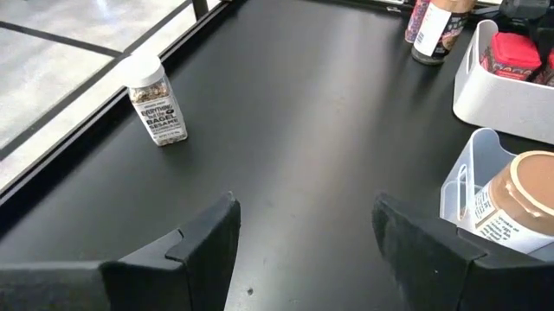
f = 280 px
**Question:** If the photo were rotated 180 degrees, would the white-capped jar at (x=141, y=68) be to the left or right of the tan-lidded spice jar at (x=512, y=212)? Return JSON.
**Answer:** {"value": "right"}

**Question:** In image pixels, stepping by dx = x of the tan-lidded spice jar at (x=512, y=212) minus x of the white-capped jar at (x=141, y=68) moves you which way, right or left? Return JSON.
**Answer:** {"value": "right"}

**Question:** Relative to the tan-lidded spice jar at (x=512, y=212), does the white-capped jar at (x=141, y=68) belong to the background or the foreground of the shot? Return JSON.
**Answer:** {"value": "the background"}

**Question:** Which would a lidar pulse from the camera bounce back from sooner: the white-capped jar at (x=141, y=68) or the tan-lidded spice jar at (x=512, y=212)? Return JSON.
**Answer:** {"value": "the tan-lidded spice jar"}

